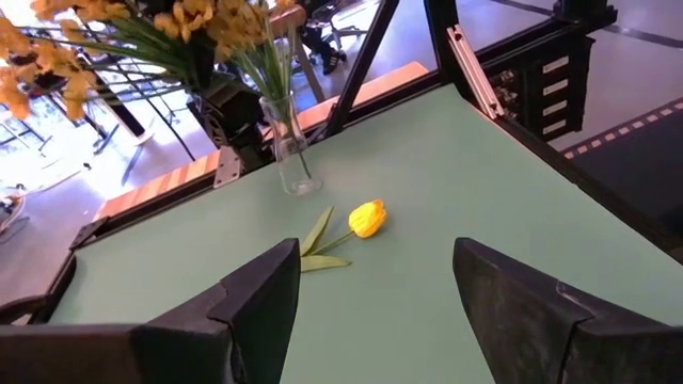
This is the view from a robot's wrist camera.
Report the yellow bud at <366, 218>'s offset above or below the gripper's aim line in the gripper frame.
104 millimeters down
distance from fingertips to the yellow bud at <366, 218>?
286 millimeters
